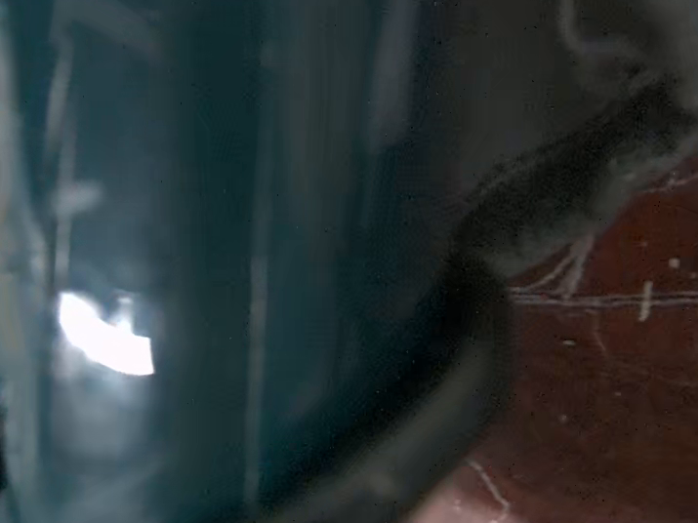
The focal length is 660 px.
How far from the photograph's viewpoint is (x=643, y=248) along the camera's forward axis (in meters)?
0.19

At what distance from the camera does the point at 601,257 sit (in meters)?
0.20

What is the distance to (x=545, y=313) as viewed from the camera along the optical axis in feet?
0.65

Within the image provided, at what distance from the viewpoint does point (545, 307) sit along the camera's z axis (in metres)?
0.20

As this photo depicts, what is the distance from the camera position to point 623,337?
18.8 cm

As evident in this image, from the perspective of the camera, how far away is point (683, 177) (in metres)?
0.19

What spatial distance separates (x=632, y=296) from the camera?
0.621 ft

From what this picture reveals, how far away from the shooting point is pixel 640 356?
0.610 feet

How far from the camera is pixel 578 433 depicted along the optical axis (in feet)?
0.62
